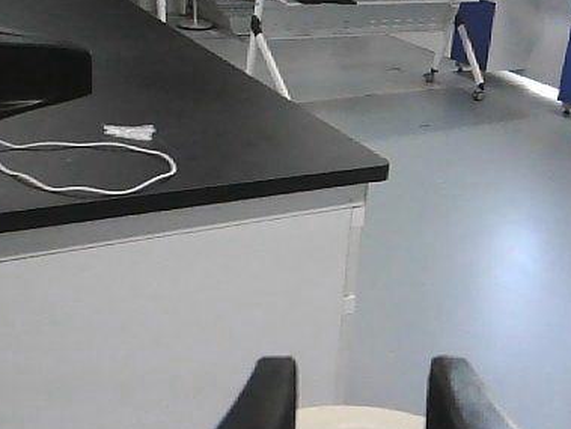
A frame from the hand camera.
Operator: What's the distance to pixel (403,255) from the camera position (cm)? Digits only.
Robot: 252.9
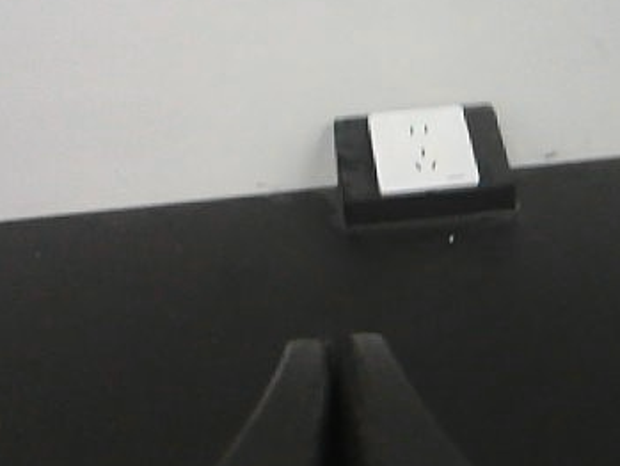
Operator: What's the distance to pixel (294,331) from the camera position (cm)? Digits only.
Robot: 61.3
